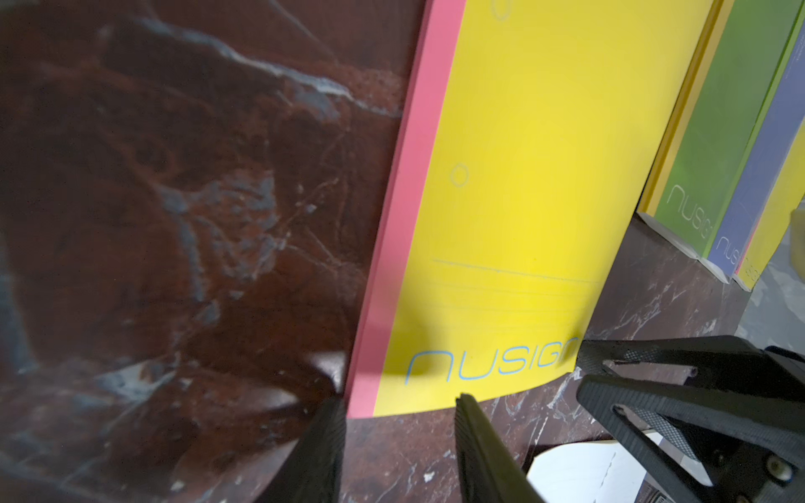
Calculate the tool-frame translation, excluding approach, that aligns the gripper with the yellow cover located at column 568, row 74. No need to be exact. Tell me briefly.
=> Move 6 cm right and 10 cm up.
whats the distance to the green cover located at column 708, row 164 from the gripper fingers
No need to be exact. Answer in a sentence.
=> The separation between the fingertips and the green cover located at column 708, row 164 measures 26 cm.
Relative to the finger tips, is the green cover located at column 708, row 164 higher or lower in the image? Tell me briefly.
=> In the image, the green cover located at column 708, row 164 appears higher than the finger tips.
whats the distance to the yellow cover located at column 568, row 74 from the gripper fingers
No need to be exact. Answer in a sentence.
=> The separation between the fingertips and the yellow cover located at column 568, row 74 measures 13 cm.
